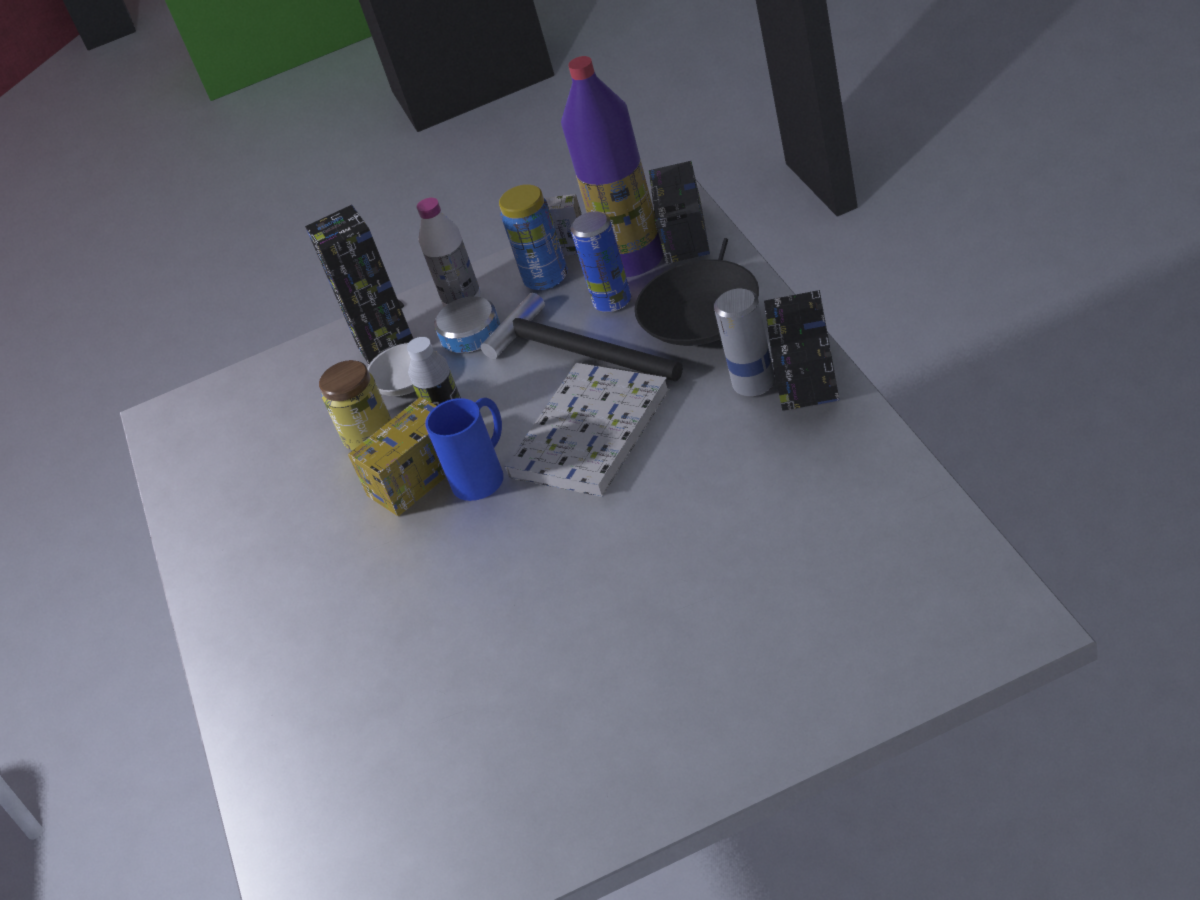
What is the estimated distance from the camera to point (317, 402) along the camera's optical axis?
2.212 m

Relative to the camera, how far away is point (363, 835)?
1.681 m

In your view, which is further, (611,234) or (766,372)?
(611,234)

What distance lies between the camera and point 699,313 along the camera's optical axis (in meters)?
2.154

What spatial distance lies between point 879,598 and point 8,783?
6.075 ft

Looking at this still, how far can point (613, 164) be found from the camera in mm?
2130

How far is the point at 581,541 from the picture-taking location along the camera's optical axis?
6.268 feet

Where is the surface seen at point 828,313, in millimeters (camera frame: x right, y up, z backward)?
(463, 277, -3346)

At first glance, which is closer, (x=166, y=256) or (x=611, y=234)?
(x=611, y=234)

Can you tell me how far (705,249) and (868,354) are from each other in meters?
1.063

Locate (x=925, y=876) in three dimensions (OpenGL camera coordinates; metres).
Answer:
(0.472, -0.619, -2.393)

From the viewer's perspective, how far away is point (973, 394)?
10.113ft

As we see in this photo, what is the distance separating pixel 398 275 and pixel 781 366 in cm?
199.4

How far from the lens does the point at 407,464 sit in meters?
1.989

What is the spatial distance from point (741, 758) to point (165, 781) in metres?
1.531

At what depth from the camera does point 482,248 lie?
3793mm

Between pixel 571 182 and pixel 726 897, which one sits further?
pixel 571 182
